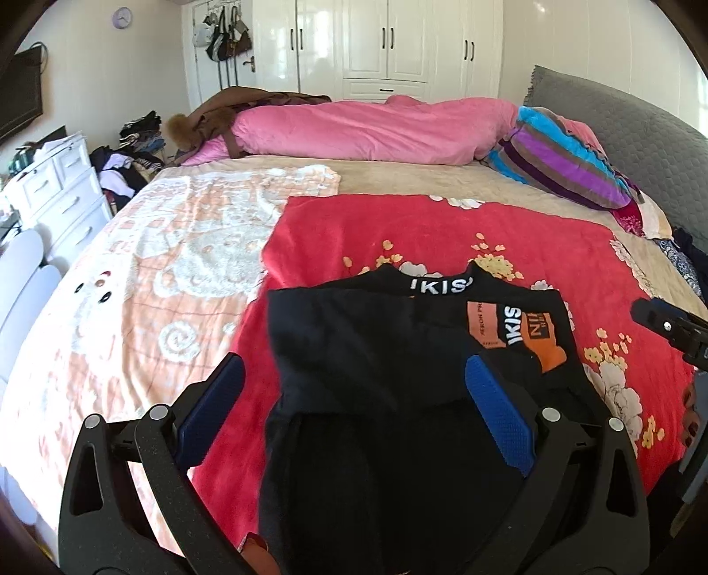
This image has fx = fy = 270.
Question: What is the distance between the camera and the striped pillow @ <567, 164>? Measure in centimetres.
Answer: The depth is 56.4 cm.

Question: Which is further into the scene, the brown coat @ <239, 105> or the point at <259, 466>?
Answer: The brown coat @ <239, 105> is further away.

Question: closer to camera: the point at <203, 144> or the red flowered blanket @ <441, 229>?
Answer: That would be the red flowered blanket @ <441, 229>.

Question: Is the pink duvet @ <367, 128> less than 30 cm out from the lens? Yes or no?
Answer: No.

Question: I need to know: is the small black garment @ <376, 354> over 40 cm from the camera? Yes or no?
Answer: No.

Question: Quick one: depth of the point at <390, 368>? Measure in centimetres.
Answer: Roughly 25.4 cm from the viewpoint.

